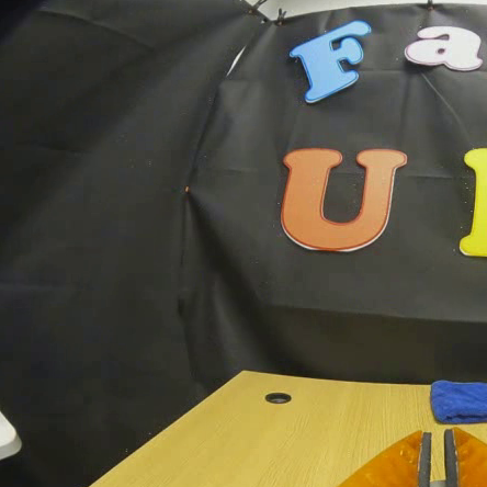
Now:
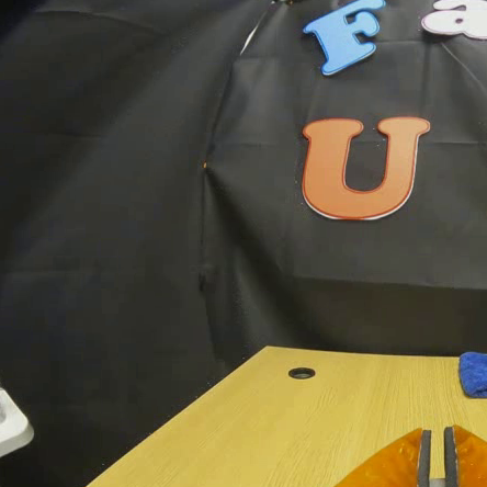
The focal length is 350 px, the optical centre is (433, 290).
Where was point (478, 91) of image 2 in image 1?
[455, 125]
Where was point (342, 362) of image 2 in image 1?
[317, 388]
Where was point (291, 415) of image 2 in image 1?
[269, 435]
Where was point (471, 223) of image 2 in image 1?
[443, 256]
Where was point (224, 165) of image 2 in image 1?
[205, 190]
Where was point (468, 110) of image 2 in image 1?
[445, 143]
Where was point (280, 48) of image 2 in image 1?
[265, 72]
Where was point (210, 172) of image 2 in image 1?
[191, 197]
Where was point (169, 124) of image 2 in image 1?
[155, 145]
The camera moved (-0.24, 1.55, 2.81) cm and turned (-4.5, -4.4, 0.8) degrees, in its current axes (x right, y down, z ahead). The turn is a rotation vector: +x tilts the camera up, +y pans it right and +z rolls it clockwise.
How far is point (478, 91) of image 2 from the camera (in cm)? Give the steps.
In image 1: (455, 125)
Lens distortion: too large to triangulate
Estimated depth: about 72.5 cm
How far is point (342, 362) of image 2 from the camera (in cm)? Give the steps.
In image 1: (317, 388)
Lens distortion: too large to triangulate
Estimated depth: about 70.6 cm
